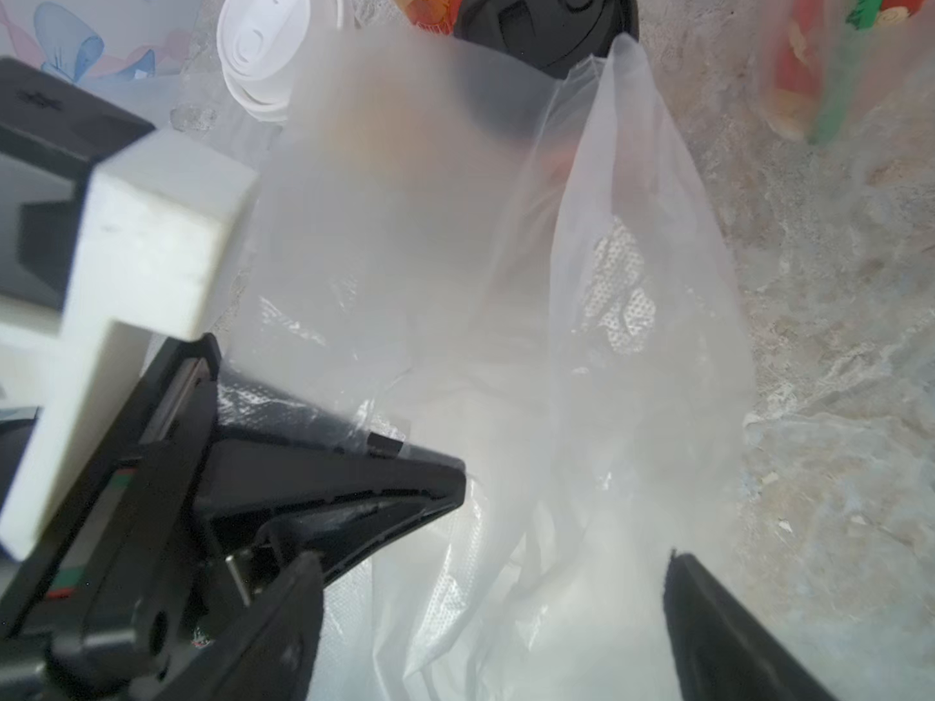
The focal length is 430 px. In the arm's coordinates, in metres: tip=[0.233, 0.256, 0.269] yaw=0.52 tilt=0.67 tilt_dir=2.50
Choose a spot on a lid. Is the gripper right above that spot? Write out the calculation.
Lid: pixel (549, 4)
Going straight down, the gripper lands at: (605, 450)
Gap right in the picture ≈ -0.004 m
Gap up in the picture ≈ 0.198 m
Picture right, in the arm's axes = (cos(yaw), sin(yaw)) = (cos(0.52), sin(0.52)) = (0.868, 0.497)
Picture up, in the arm's axes = (-sin(yaw), cos(yaw)) = (-0.497, 0.868)
Move = gap right * picture right + gap up * picture up = -0.004 * (0.868, 0.497) + 0.198 * (-0.497, 0.868) = (-0.102, 0.170) m
Target = tip + move = (0.233, 0.256) + (-0.102, 0.170) = (0.131, 0.426) m
Length of the move = sqrt((-0.102)^2 + 0.170^2) = 0.198 m
Lined up (within 0.02 m)? 0.198 >= 0.02, so no
